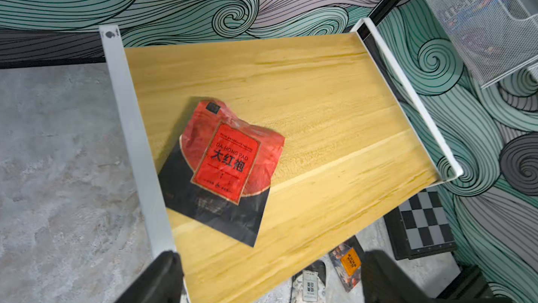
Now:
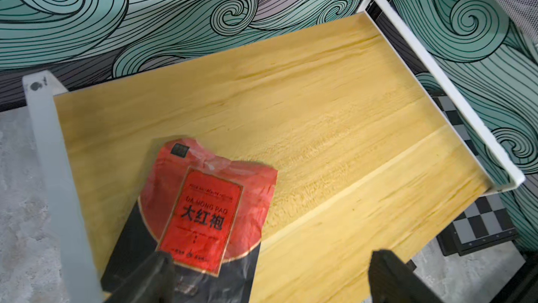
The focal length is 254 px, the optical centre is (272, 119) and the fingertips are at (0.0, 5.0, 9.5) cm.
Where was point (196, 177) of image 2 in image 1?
[225, 129]
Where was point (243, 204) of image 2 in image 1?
[259, 155]
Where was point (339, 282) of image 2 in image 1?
[325, 226]
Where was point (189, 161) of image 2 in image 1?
[220, 117]
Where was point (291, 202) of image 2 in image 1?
[293, 163]
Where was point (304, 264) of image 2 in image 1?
[301, 209]
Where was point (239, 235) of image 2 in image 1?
[255, 178]
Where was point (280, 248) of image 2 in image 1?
[284, 195]
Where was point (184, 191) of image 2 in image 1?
[216, 138]
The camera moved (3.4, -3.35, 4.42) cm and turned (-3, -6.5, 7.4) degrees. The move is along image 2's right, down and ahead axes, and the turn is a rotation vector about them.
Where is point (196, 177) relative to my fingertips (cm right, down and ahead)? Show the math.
Same point in image 1: (225, 129)
Lens distortion: small
With the camera's turn undone = (225, 129) rotated by (3, 6.5, -7.4) degrees = (255, 120)
Disparity in x = 255 − 196 = 59 px
Pixels from centre = 255 − 272 = -17 px
Depth = (focal length × move right − pixels from centre × move ahead) / disparity = (254 × 3.4 − (-17) × 4.42) / 59 = (863.6 − (-75.14)) / 59 = 938.74 / 59 = 15.9 cm
Right of the camera ≈ -4.8 cm
Down from the camera ≈ 3.4 cm
From the fingertips = (right, down, depth) − fingertips = (-4.8, 3.4, 15.9) − (0.0, 5.0, 9.5) = (-4.8, -1.6, 6.4) cm
Between the fingers? no
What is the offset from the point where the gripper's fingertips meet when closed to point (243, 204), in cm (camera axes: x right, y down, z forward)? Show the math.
Same point in image 1: (259, 155)
Lens distortion: small
With the camera's turn undone = (259, 155) rotated by (3, 6.5, -7.4) degrees = (292, 141)
Disparity in y = 141 − 204 = -63 px
Pixels from centre = 141 − 119 = 22 px
Depth = (focal length × move down − pixels from centre × move ahead) / disparity = (254 × (-3.35) − 22 × 4.42) / (-63) = (-850.9 − 97.24) / (-63) = -948.14 / (-63) = 15.0 cm
Right of the camera ≈ -1.7 cm
Down from the camera ≈ 4.7 cm
From the fingertips = (right, down, depth) − fingertips = (-1.7, 4.7, 15.0) − (0.0, 5.0, 9.5) = (-1.7, -0.3, 5.5) cm
Between the fingers? no
